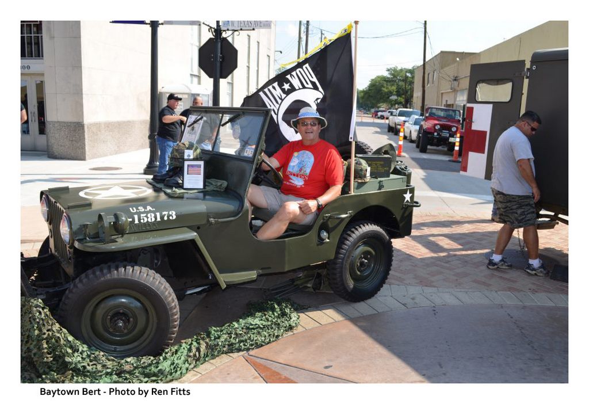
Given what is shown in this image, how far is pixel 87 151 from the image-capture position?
45.0 feet

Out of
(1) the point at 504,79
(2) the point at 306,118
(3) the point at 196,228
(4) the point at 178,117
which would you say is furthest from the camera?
(4) the point at 178,117

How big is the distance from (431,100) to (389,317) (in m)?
48.4

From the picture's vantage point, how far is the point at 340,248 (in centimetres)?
456

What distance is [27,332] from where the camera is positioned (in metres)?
3.14

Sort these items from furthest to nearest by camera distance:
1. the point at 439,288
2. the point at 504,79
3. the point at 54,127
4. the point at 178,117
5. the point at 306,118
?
the point at 54,127, the point at 178,117, the point at 504,79, the point at 439,288, the point at 306,118

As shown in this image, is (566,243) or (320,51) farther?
(566,243)

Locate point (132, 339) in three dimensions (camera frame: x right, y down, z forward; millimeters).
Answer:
(-1103, 932, 3418)

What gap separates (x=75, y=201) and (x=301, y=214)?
68.5 inches

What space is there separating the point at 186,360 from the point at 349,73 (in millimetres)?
2915

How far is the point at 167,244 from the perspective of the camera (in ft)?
12.3

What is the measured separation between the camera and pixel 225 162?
4332mm

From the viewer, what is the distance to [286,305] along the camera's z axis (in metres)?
4.36

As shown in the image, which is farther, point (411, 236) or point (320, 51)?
point (411, 236)

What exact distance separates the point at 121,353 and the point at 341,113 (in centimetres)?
290

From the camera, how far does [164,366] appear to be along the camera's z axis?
329cm

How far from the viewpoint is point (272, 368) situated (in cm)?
356

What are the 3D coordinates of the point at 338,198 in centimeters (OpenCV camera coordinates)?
(38, -3, 439)

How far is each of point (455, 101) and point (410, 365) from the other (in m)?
37.4

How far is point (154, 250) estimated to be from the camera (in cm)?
384

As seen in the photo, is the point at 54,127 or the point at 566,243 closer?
the point at 566,243

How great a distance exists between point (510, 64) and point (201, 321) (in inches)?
185

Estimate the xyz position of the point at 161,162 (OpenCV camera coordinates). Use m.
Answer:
(-2.46, -0.73, 9.30)
